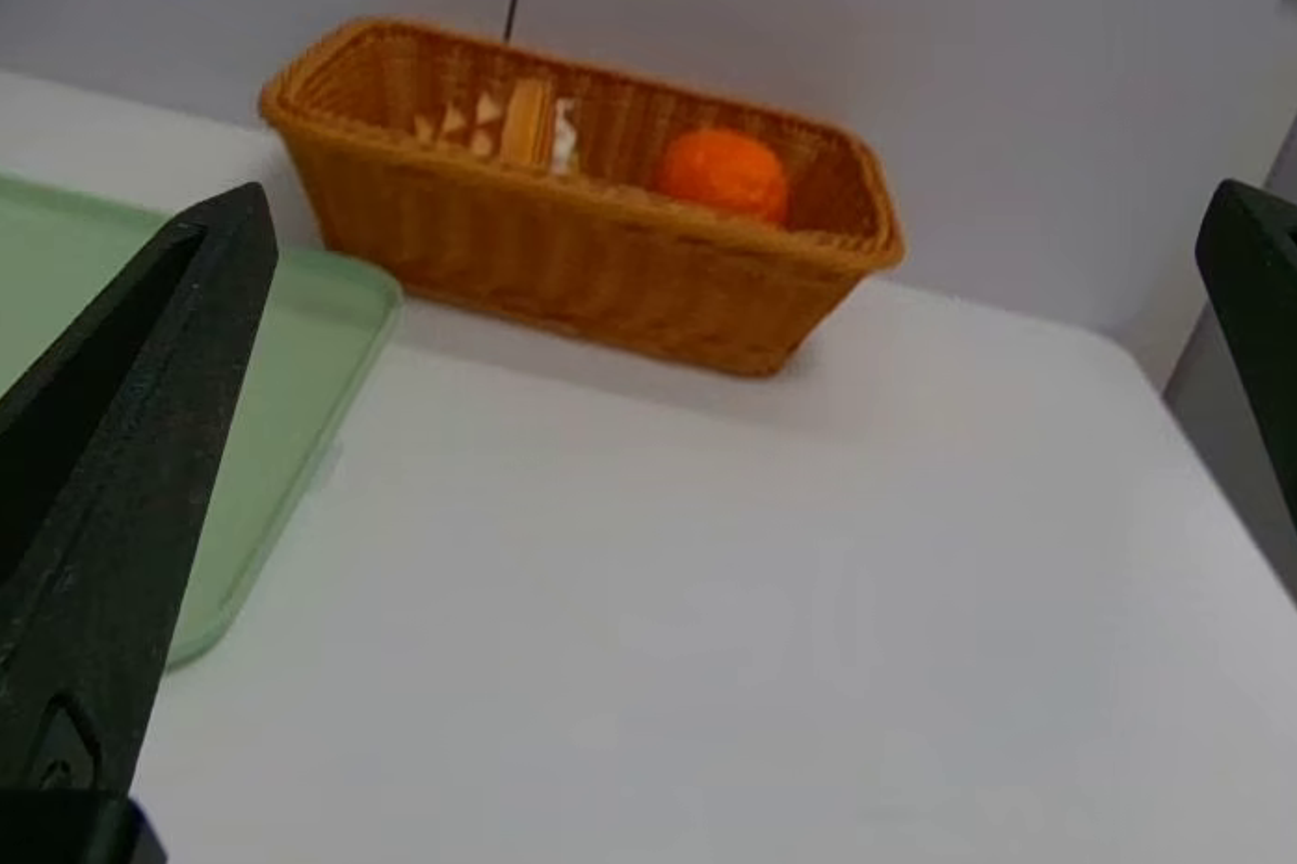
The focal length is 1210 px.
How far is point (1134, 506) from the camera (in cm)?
55.0
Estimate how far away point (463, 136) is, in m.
0.62
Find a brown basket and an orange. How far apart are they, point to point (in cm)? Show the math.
Brown basket: at (623, 268), depth ≈ 53.7 cm
Orange: at (721, 170), depth ≈ 59.6 cm
Gap in the image plane ≈ 6.9 cm
Depth gap = 59.6 − 53.7 = 5.9 cm
Total distance = √(gap in the image plane² + depth gap²) = √(6.9² + 5.9²) = 9.1 cm
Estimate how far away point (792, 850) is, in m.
0.33
